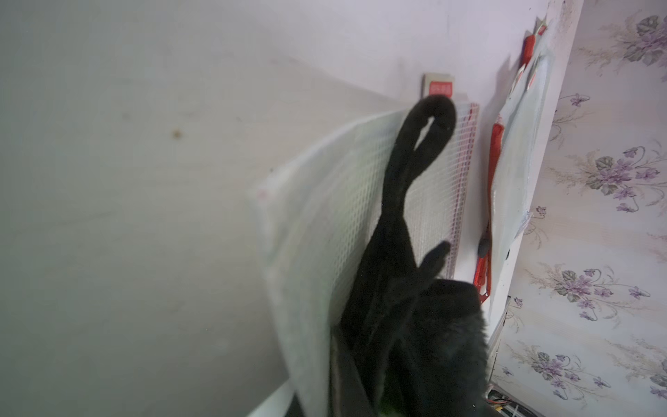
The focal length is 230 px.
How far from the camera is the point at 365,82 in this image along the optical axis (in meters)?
0.074

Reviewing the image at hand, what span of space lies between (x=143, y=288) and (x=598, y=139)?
2.386ft

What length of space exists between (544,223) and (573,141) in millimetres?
178

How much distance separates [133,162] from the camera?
43 millimetres

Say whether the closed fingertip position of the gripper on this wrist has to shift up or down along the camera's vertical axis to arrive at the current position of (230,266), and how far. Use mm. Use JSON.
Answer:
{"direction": "up", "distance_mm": 36}

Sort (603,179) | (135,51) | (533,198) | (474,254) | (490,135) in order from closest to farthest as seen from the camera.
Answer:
1. (135,51)
2. (490,135)
3. (474,254)
4. (603,179)
5. (533,198)

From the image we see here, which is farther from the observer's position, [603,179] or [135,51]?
[603,179]

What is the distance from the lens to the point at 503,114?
0.593ft

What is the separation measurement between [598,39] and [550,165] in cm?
22.7

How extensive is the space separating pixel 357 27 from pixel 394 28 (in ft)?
0.060

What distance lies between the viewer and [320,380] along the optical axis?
0.227ft

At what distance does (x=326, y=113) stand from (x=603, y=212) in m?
0.700

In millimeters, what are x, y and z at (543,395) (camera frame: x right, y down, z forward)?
(573, 476, 623)

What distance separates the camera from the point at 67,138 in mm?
37

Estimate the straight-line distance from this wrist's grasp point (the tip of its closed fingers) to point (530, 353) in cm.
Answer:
82.4

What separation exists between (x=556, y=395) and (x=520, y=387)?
0.259ft

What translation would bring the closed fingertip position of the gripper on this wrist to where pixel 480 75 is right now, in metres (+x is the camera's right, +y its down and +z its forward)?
(0.088, -0.122, 0.041)

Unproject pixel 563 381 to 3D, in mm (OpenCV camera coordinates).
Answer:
(589, 413, 585)

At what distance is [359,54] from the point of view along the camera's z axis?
0.069 meters

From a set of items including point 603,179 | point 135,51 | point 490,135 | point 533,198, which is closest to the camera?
point 135,51

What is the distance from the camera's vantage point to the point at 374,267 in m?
0.095

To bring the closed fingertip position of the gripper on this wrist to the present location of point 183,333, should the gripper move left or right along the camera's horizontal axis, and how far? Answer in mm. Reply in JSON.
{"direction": "left", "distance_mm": 36}

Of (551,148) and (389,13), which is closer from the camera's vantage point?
(389,13)

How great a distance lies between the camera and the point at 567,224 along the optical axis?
0.523 metres

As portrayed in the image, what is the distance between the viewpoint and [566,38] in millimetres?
316

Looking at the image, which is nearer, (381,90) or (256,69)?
(256,69)

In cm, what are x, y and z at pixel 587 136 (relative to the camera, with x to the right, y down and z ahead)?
(52.8, -13.4, 47.6)
